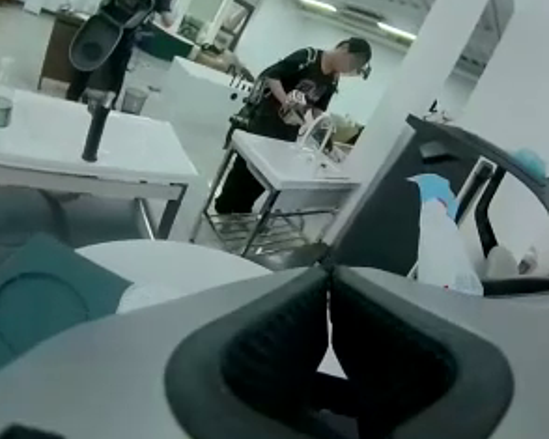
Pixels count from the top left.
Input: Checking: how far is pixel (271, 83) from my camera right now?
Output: 159.4 centimetres
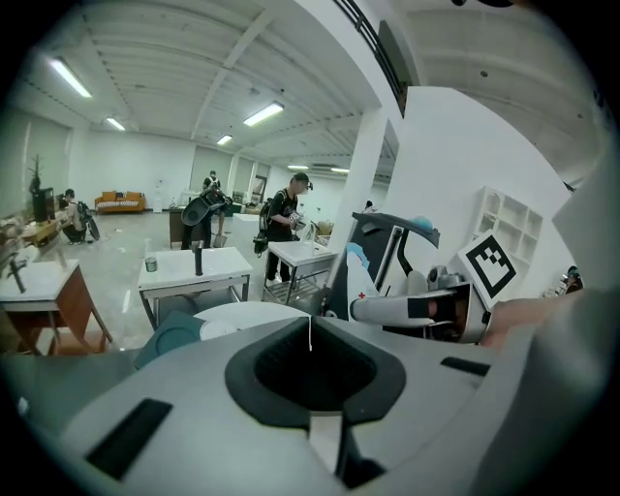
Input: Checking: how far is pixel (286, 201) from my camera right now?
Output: 169.1 centimetres
